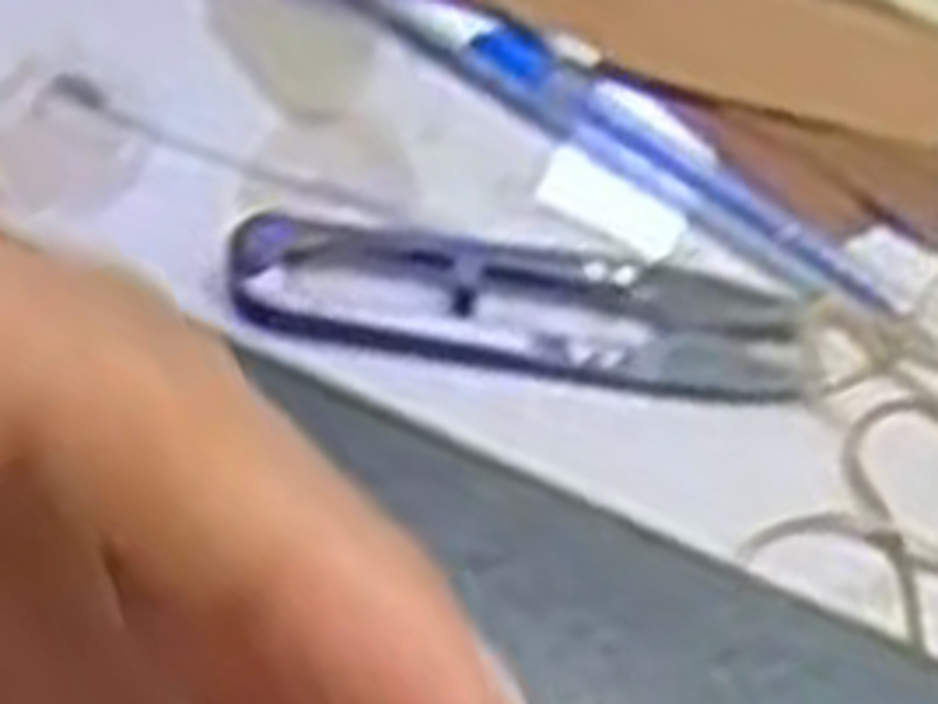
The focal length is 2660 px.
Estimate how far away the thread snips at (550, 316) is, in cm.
45.4
